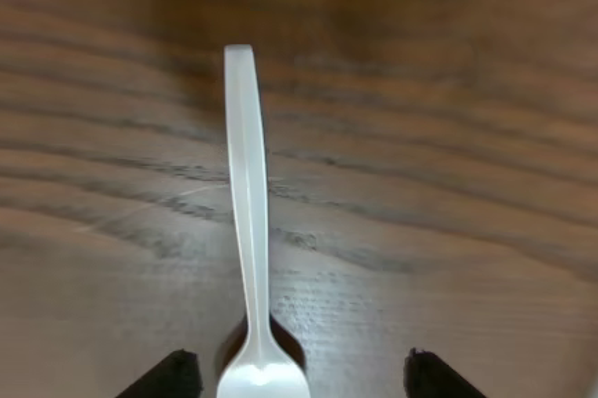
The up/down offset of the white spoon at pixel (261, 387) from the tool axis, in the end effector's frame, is 6.9 cm down.
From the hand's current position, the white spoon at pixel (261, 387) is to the left.
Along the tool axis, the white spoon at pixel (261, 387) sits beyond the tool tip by 6.1 cm.
